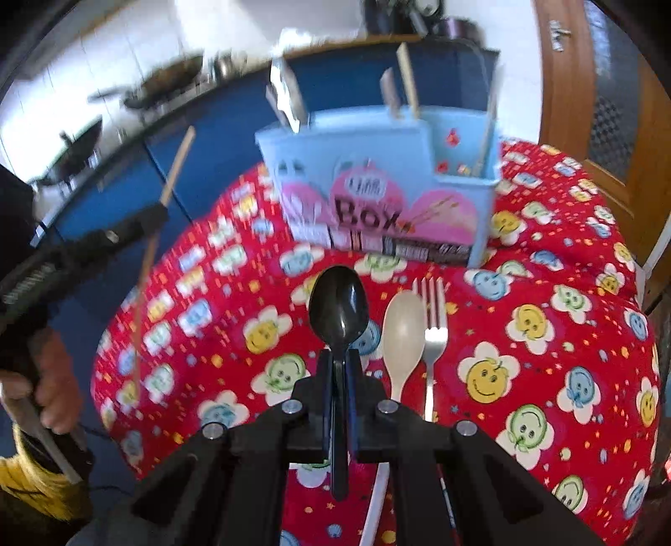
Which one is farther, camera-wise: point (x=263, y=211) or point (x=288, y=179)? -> Point (x=263, y=211)
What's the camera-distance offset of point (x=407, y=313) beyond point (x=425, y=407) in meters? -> 0.029 metres
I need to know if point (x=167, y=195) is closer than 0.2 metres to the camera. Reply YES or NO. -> YES
